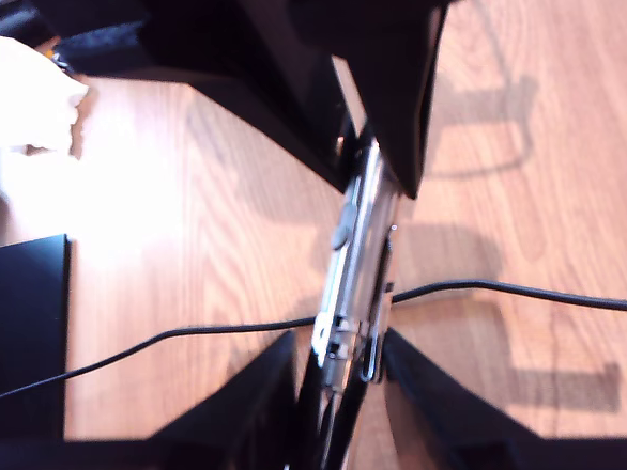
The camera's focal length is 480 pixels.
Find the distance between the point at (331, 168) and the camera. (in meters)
0.133 meters.
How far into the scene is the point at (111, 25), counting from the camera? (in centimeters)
9.2 centimeters.
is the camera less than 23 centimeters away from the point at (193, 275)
No.
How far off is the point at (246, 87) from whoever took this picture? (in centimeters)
10.9 centimeters.
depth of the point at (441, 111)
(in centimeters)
26.0 centimeters.
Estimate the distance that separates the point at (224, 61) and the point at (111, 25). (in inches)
0.8 inches.
